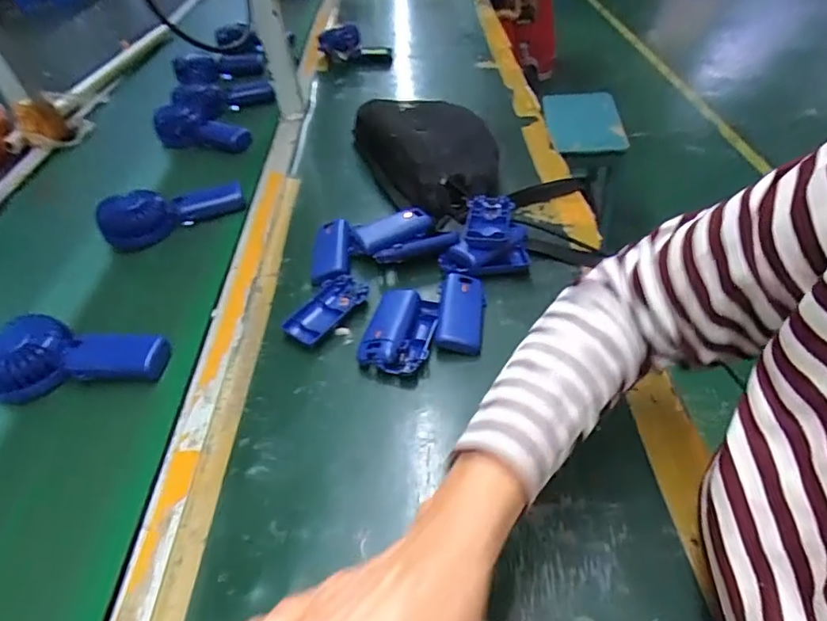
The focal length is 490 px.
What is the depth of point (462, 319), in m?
0.473
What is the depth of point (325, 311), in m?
0.502
